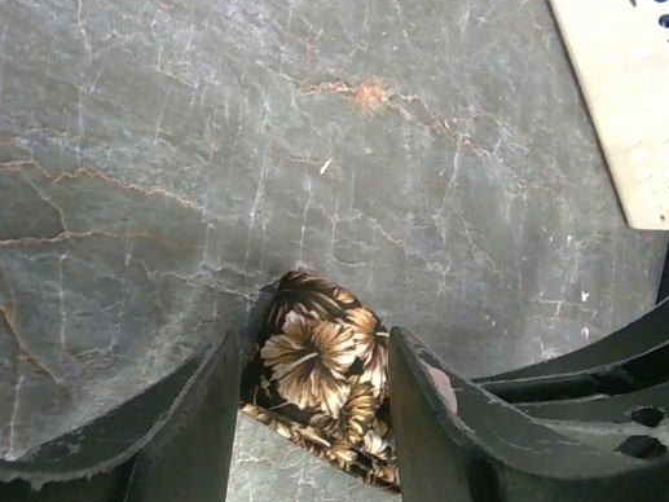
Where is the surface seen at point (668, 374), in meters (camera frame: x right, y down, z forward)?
(0.120, 0.045, 0.201)

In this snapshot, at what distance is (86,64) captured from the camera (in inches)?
5.41

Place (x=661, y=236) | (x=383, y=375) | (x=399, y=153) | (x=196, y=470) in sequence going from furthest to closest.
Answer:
1. (x=661, y=236)
2. (x=399, y=153)
3. (x=383, y=375)
4. (x=196, y=470)

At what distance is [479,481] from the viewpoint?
0.204ft

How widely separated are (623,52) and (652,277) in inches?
9.08

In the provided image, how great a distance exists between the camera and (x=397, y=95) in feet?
0.74

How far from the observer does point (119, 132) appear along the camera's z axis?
14.4 centimetres

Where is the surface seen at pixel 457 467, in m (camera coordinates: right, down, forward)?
(0.016, 0.028, 0.071)

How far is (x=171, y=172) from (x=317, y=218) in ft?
0.19

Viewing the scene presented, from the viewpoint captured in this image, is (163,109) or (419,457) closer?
(419,457)

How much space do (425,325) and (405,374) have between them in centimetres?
12.9

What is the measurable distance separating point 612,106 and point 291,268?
0.26 m

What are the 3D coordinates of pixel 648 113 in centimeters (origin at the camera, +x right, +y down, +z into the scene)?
(18.5, -8.1, 33.6)

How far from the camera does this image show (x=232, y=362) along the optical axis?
0.411 ft

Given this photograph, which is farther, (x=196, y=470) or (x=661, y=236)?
(x=661, y=236)

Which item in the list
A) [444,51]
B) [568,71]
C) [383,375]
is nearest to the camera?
[383,375]

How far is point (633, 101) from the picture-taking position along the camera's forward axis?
336mm

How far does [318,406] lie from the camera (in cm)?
15.4

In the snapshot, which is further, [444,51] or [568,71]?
[568,71]

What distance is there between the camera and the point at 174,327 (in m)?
0.15

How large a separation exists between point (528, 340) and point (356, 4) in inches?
7.88

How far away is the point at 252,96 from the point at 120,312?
0.252 feet

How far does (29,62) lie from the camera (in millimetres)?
128
